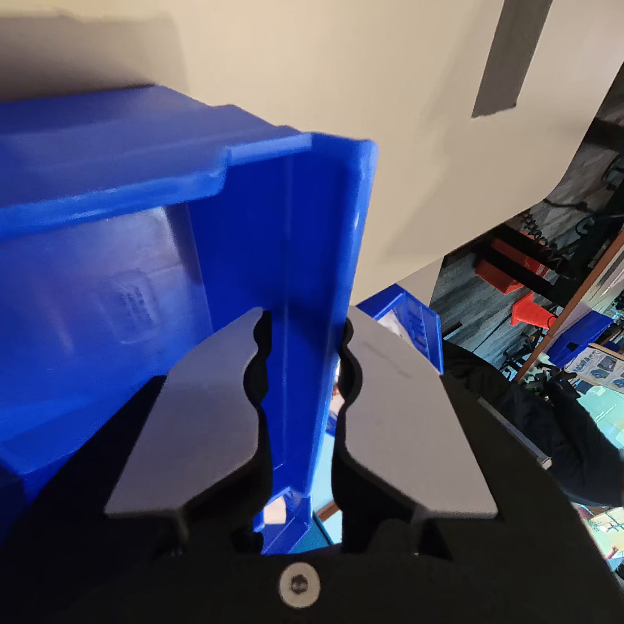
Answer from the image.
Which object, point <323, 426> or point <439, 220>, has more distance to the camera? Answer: point <439, 220>
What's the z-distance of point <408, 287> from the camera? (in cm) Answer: 57.9 cm
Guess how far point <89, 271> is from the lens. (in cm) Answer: 15.6 cm
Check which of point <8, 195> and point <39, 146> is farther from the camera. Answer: point <39, 146>
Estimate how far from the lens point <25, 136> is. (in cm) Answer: 8.5 cm
